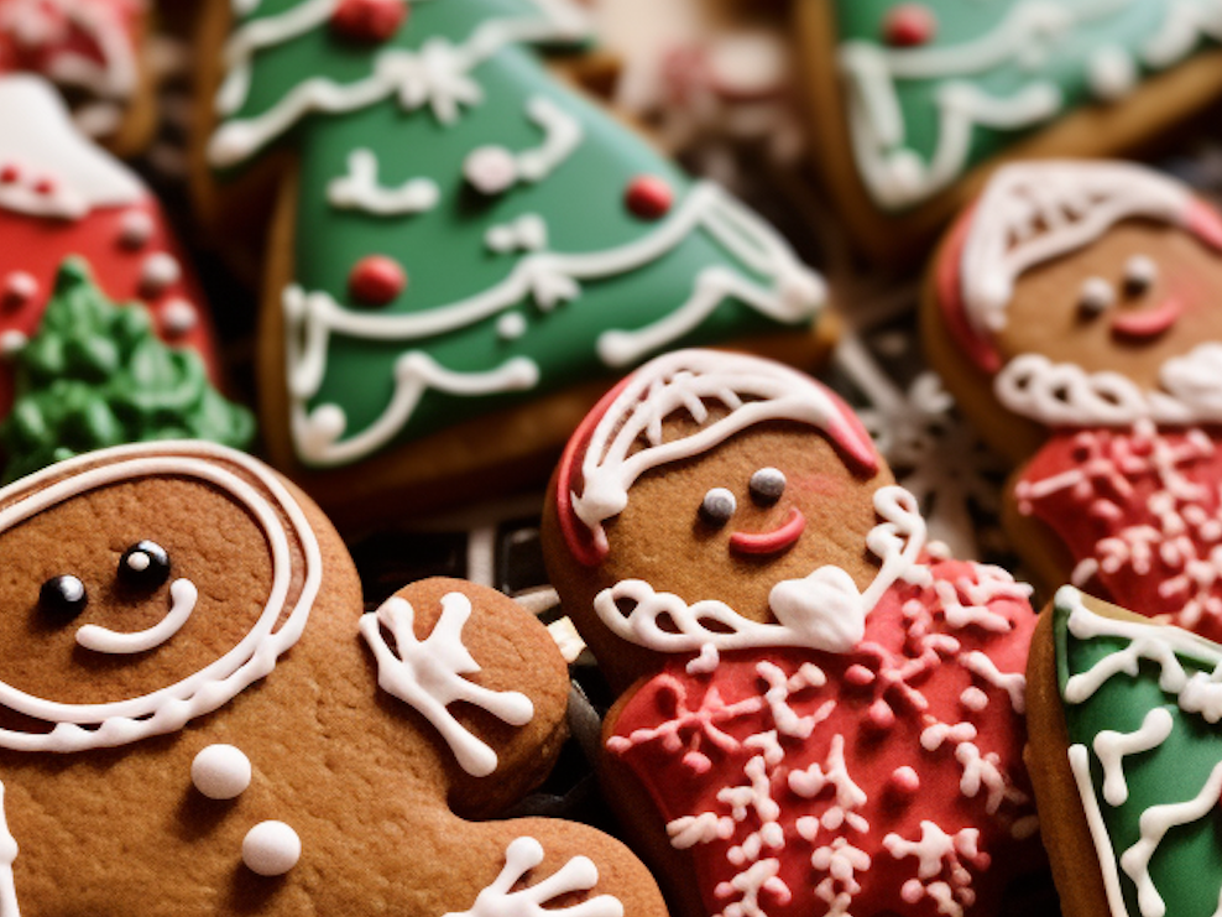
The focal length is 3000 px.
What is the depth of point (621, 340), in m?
0.367
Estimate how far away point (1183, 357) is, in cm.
36.7
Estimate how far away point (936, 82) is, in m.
0.404
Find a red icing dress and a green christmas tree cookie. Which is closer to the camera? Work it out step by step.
Red icing dress: pixel (849, 770), depth ≈ 33.1 cm
Green christmas tree cookie: pixel (449, 206), depth ≈ 37.6 cm
Comparison: 33.1 < 37.6
Closer to the camera: red icing dress
